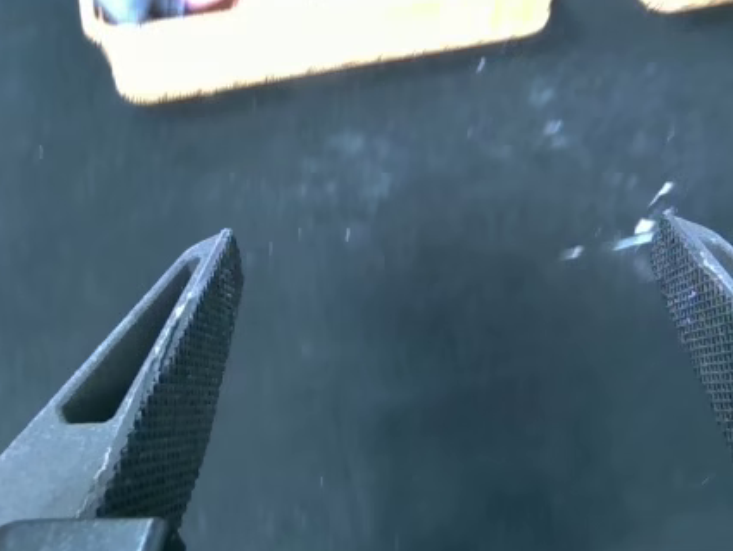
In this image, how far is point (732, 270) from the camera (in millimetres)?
94

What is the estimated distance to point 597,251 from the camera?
0.418 metres

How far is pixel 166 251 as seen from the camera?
41.5 cm

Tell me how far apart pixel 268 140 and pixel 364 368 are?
0.207 m

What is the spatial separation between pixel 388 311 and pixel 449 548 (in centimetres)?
15.4

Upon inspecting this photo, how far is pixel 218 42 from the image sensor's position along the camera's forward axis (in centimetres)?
43.6

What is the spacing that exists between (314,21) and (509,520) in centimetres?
38.7

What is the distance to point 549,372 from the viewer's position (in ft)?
1.239

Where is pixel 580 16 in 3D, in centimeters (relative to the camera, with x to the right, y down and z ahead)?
(21.0, -25.3, 52.4)

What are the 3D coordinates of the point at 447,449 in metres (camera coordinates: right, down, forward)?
(0.052, 0.111, 0.356)

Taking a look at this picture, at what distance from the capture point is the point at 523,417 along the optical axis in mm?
365

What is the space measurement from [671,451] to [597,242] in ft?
0.516

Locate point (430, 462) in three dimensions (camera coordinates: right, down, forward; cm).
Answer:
(4.1, 11.8, 35.3)

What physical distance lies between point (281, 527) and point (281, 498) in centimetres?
1.6

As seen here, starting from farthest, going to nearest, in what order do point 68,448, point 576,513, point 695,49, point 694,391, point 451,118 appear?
point 695,49
point 451,118
point 694,391
point 576,513
point 68,448

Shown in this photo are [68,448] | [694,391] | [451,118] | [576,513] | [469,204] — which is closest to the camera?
[68,448]

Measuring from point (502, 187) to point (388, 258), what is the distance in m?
0.113

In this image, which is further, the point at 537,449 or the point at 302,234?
the point at 302,234

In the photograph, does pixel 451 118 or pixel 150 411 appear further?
pixel 451 118

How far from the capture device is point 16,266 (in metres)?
0.410

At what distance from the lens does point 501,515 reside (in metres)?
0.341

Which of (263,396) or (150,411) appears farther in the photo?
(263,396)

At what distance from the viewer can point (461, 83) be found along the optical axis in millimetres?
487
